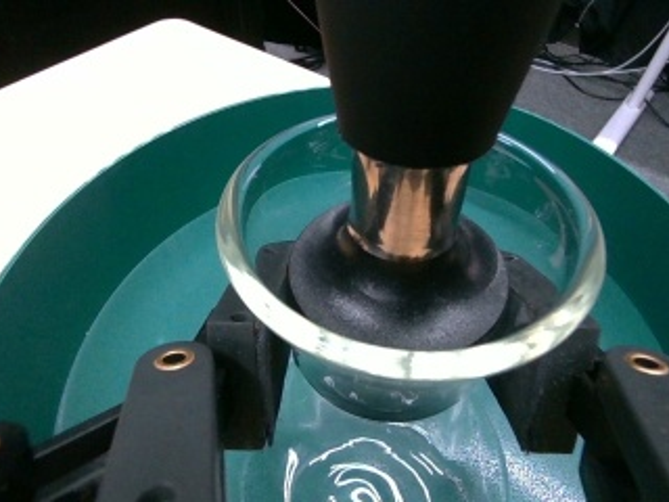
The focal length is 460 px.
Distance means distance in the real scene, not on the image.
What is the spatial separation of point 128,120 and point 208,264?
21.1 cm

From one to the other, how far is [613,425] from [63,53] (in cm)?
122.1

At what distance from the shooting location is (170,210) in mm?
247

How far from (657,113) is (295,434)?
1798 millimetres

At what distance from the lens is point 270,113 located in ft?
0.826

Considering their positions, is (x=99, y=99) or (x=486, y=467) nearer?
(x=486, y=467)

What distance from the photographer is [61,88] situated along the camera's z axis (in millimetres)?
415

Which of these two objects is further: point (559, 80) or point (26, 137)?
point (559, 80)

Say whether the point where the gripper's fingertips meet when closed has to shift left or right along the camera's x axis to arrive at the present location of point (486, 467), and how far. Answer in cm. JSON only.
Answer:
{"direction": "right", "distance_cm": 4.7}

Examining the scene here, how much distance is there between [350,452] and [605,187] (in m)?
0.167

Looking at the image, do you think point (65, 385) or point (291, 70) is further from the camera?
point (291, 70)

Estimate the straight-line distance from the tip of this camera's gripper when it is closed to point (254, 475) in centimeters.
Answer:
10.7

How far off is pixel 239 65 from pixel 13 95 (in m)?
0.202

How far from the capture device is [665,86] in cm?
158.0

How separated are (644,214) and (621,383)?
171 millimetres

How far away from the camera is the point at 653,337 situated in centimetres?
20.5

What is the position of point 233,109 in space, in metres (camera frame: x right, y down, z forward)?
(-0.053, -0.075, 0.241)

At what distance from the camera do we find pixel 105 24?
3.387 ft

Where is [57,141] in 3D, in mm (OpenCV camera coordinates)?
(-222, -88, 367)

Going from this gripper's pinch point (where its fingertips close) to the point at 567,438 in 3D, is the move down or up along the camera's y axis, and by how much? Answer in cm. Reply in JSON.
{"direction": "down", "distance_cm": 2.6}

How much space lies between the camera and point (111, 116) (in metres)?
0.389

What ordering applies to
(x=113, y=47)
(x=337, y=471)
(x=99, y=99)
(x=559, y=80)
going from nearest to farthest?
(x=337, y=471), (x=99, y=99), (x=113, y=47), (x=559, y=80)

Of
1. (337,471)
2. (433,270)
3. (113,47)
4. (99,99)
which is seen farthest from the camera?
(113,47)

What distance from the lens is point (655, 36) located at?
1478 mm

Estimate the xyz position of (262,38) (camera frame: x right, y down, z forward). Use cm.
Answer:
(-22.3, -66.2, 141.6)

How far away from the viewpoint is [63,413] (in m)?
0.193

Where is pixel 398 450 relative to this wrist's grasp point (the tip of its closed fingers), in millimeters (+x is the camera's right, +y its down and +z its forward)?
(14, 70, 60)
